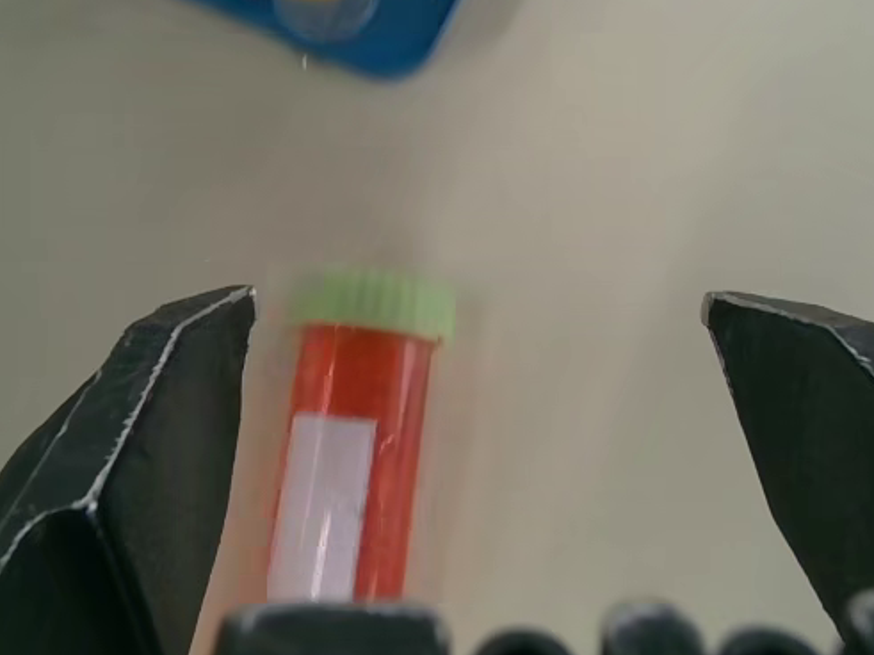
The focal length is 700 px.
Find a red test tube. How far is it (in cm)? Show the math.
Location: (372, 326)
Edge pixels: (288, 432), (419, 446)
Size in the image = sqrt((419 - 288)^2 + (446 - 432)^2) = 132 px
Real size: about 2.9 cm
Distance from the camera = focal length * real size / size in the image = 700 * 2.9 / 132 = 15.4 cm
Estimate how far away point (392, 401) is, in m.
0.153
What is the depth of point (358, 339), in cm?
15.6
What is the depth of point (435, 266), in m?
0.182
